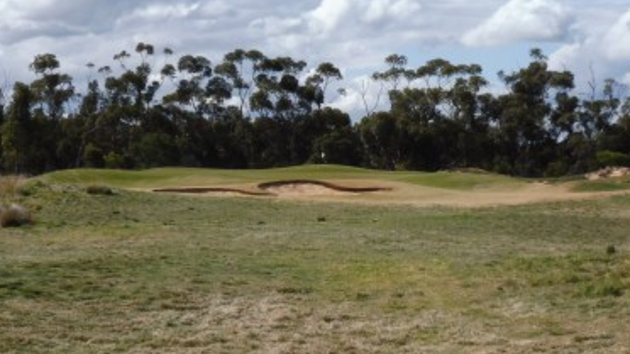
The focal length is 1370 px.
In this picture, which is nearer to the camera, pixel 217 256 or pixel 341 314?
pixel 341 314

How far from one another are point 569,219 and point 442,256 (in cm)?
1200

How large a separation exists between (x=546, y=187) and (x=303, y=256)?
29695 mm

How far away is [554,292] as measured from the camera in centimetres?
2138

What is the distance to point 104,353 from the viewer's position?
17.6 metres

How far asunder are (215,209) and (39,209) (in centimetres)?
563

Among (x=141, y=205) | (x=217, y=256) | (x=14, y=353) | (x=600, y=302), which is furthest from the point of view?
(x=141, y=205)

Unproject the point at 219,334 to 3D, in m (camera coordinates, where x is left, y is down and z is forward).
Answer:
(1.33, 2.20, 19.12)

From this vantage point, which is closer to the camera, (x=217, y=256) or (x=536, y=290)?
(x=536, y=290)

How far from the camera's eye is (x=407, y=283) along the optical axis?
23571 mm

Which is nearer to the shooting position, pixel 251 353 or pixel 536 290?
pixel 251 353

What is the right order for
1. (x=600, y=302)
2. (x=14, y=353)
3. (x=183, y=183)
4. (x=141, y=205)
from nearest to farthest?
(x=14, y=353) < (x=600, y=302) < (x=141, y=205) < (x=183, y=183)

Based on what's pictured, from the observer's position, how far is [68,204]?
38.7 metres

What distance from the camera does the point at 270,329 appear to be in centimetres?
1953

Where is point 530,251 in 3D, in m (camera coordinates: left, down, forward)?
(-4.48, 1.55, 28.25)

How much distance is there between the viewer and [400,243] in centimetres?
3058

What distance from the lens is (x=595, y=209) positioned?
1696 inches

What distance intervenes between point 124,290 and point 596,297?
25.1 ft

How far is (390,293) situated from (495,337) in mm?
4306

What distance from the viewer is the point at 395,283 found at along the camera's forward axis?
931 inches

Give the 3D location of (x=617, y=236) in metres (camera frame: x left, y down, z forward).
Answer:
(-7.36, 1.44, 33.10)

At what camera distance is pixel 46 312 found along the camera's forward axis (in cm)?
2029

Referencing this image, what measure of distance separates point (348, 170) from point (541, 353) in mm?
50104
